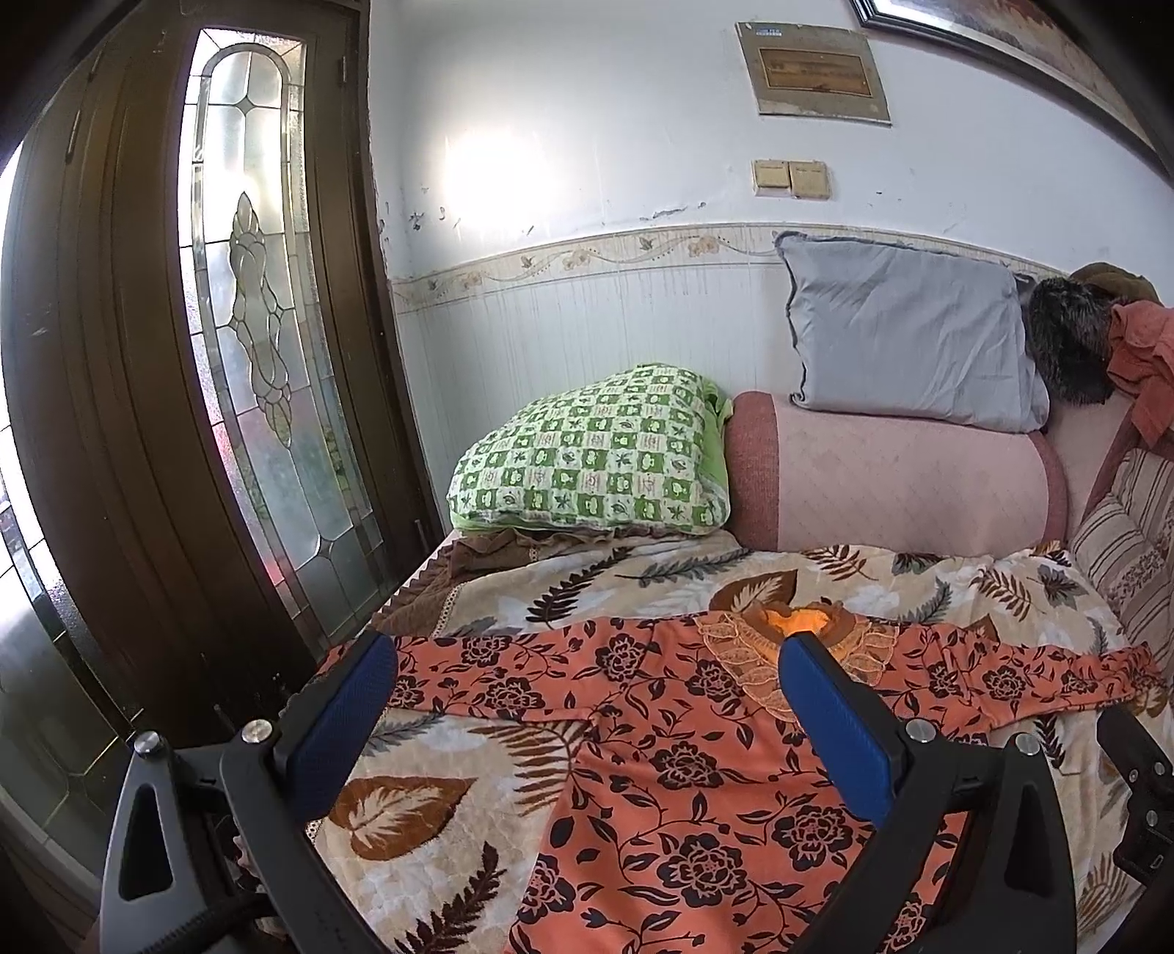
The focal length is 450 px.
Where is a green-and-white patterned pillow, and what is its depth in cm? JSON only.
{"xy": [625, 448], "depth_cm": 77.1}
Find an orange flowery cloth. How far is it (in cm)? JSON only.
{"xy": [698, 820], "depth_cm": 32.6}
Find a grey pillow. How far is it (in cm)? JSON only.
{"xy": [902, 332], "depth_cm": 68.6}
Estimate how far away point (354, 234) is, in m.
0.917
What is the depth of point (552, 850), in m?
0.301
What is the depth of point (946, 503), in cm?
63.9
